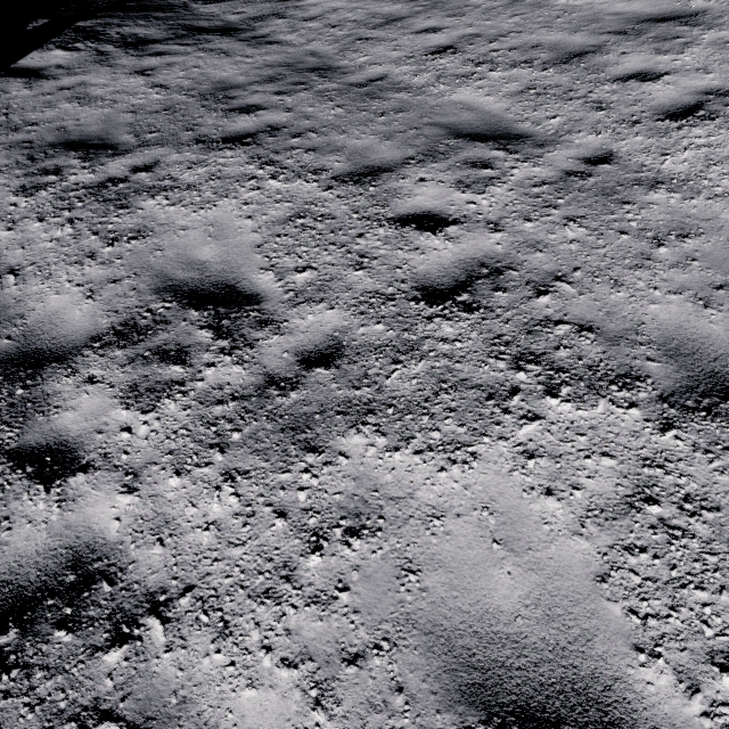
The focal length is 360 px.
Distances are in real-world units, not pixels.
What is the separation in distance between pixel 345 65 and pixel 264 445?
7456 millimetres

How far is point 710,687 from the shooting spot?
195 centimetres

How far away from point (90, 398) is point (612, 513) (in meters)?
4.19

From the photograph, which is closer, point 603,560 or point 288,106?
point 603,560

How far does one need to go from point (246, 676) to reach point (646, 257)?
4.62 m

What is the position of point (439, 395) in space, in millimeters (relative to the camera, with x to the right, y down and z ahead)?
(600, 252, 2932)

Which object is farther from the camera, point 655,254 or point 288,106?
point 288,106

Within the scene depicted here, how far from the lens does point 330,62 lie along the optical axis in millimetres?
7039

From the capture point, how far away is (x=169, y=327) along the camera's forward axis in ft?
11.7

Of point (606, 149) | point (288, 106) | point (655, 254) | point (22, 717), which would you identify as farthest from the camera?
point (288, 106)

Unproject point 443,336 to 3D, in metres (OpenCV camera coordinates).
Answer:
(0.70, -0.25, 3.23)

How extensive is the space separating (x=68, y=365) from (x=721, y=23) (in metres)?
9.79

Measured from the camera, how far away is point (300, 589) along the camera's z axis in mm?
2354

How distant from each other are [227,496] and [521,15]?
30.9 ft

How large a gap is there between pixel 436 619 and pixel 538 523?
0.89 metres

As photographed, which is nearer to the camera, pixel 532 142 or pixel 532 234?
pixel 532 234

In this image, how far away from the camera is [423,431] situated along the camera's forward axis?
9.14 ft

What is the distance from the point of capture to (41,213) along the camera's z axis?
15.3 feet

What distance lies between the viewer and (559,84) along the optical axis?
17.5ft

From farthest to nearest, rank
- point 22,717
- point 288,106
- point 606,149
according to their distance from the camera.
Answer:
point 288,106, point 606,149, point 22,717

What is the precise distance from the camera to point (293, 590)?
2.35m

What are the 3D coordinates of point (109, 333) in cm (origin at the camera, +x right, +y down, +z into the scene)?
(-250, -31, 359)

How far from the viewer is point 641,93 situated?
4883mm
